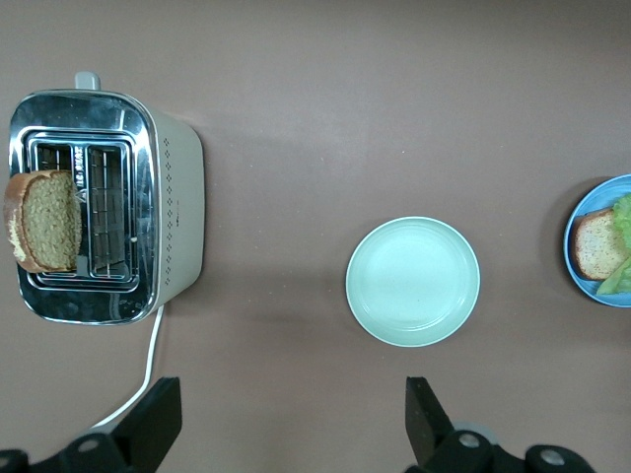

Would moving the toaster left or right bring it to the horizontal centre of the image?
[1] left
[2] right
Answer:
2
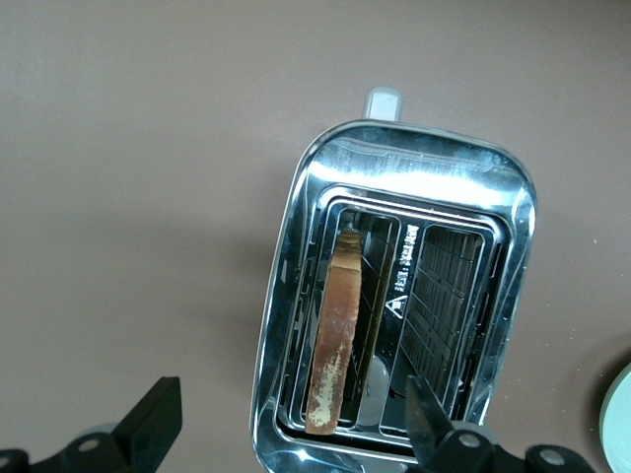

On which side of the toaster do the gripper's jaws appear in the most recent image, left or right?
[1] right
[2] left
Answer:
2
